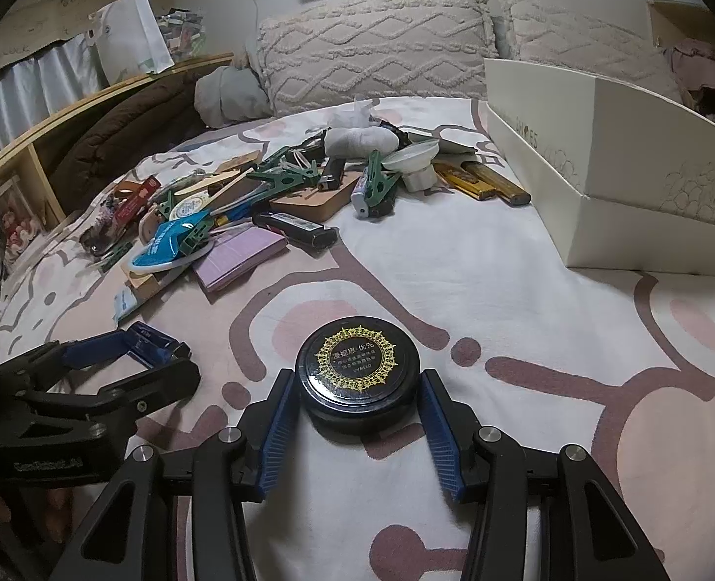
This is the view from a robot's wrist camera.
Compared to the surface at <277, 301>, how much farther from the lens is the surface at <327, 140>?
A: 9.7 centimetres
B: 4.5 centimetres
A

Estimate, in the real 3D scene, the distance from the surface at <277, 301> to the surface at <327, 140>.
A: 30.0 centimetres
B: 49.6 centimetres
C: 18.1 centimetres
C

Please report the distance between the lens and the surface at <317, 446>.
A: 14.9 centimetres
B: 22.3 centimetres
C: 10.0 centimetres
C

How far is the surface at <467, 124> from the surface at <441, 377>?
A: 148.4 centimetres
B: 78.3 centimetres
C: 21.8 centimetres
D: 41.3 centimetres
D

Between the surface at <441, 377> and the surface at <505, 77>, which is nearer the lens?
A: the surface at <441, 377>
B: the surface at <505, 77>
A

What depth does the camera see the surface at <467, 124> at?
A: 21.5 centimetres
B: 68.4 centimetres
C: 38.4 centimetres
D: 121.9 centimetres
C

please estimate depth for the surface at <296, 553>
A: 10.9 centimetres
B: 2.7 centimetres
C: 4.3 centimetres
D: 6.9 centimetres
D

